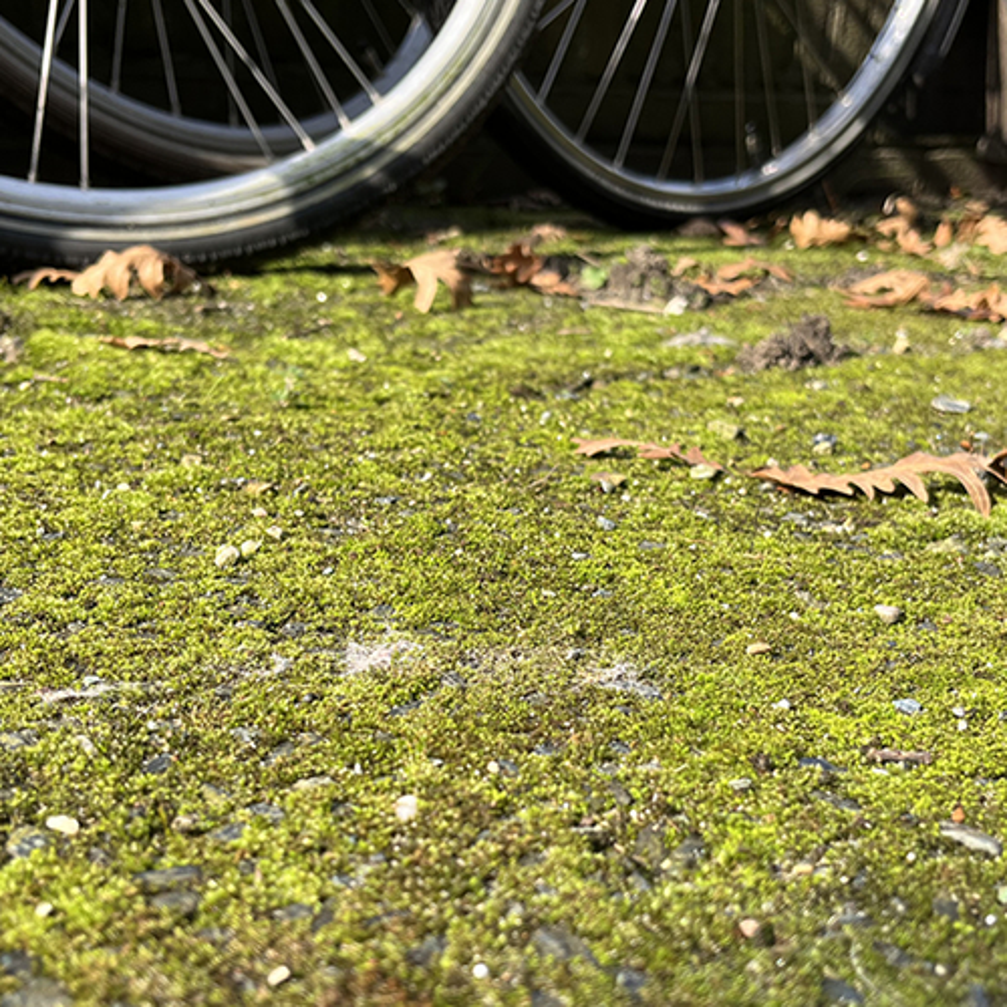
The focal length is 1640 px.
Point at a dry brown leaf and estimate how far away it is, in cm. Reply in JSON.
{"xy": [891, 478], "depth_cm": 63.7}
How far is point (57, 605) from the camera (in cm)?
54.6
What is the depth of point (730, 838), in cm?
47.6
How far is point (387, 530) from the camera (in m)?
0.60
